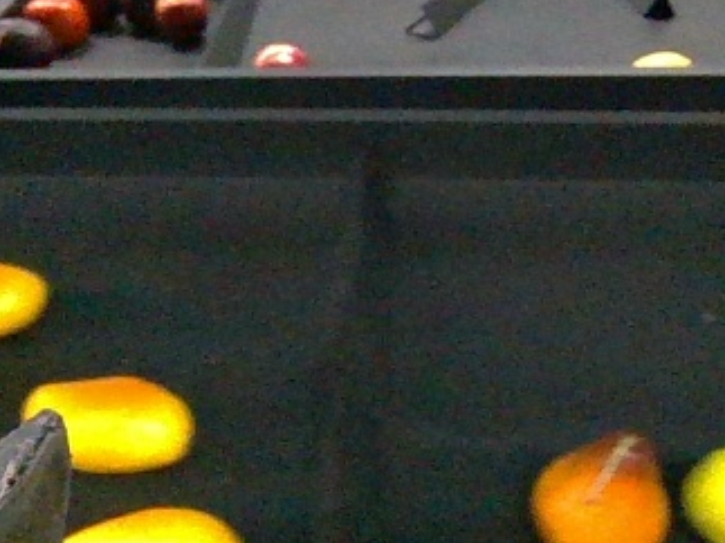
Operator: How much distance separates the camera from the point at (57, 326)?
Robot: About 73.4 centimeters.
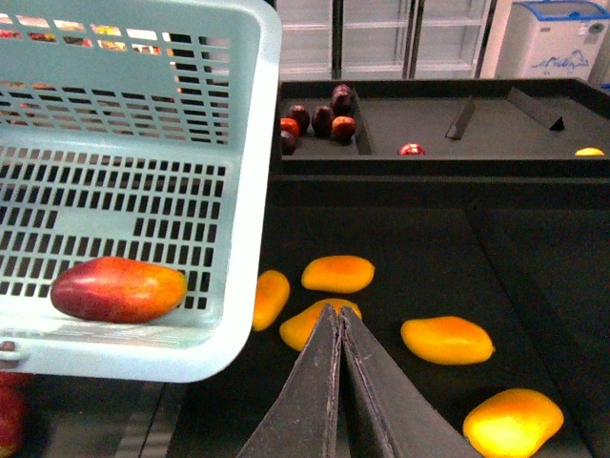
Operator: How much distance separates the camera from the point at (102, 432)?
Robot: About 45.5 centimeters.
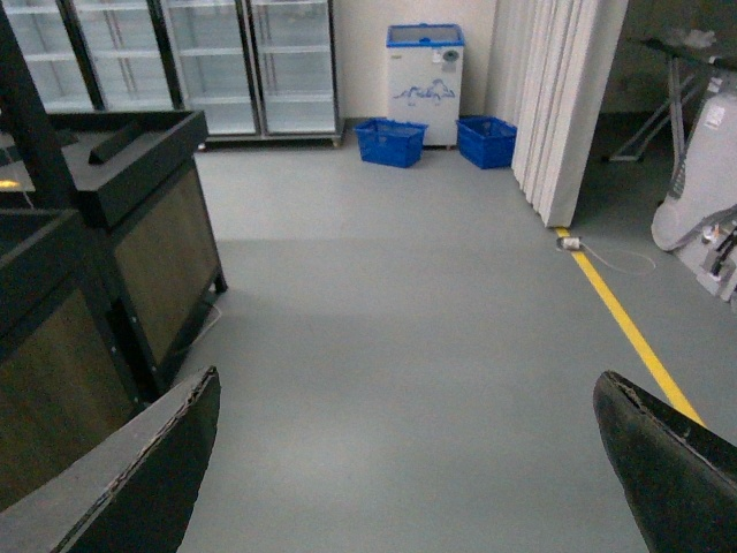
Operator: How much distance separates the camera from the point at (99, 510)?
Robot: About 6.2 centimeters.
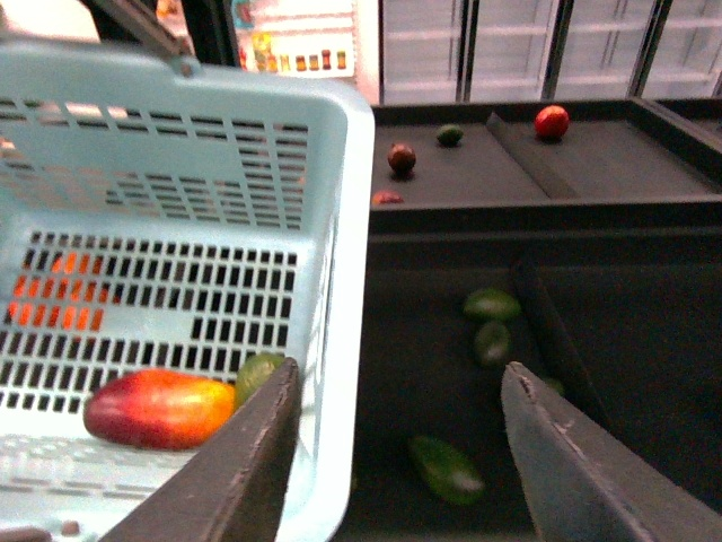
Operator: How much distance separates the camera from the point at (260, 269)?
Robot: About 45.1 centimeters.
